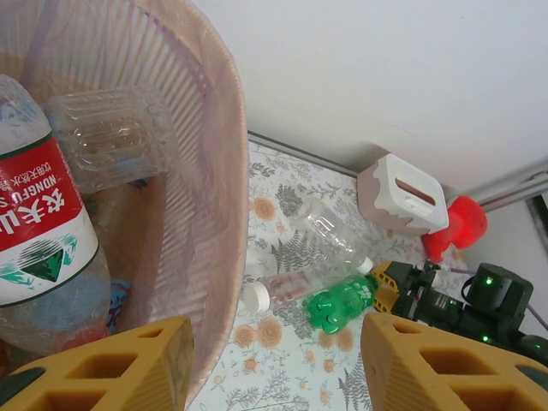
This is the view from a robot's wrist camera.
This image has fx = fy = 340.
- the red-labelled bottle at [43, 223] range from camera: 148 millimeters
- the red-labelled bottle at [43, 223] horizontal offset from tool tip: Left by 103 millimeters
